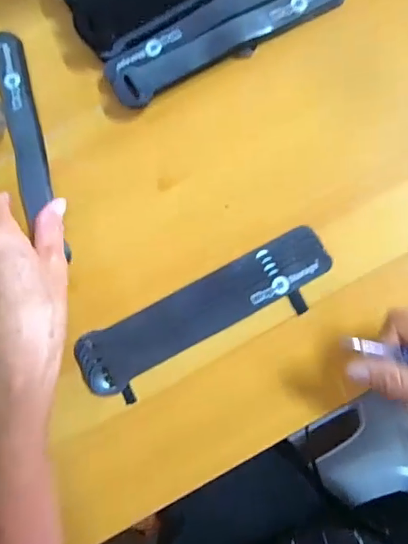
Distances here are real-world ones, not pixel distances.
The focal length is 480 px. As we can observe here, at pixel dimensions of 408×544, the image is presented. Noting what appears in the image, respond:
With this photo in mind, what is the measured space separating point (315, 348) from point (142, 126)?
0.222 m

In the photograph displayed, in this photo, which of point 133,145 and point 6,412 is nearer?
point 6,412

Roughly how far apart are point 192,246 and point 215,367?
0.319 ft

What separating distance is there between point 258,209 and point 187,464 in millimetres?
206

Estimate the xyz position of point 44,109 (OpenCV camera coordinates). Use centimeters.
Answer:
(-12.8, -13.4, 40.8)

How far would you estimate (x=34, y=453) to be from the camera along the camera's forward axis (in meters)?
0.299

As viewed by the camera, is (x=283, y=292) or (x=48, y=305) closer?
(x=48, y=305)

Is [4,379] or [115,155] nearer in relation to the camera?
[4,379]

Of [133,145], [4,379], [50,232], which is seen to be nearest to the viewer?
[4,379]

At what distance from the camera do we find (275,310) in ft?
1.214

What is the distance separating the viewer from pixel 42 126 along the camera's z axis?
407mm

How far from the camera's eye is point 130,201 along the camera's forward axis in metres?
0.393

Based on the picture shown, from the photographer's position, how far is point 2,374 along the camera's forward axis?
0.966 feet

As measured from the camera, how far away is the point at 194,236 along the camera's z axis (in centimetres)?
39.4

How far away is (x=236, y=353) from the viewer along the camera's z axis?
38.1 centimetres

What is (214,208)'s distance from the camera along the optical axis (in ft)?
1.277

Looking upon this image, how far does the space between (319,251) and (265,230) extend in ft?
0.162

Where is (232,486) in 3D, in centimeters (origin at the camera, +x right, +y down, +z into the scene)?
(2.8, 19.6, 45.9)

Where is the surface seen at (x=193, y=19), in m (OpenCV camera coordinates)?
(-0.008, -0.201, 0.375)

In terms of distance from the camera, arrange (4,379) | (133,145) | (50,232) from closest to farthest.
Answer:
(4,379) < (50,232) < (133,145)

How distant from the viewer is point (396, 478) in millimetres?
548

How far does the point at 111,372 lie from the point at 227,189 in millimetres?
166

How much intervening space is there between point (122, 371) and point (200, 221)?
5.11 inches
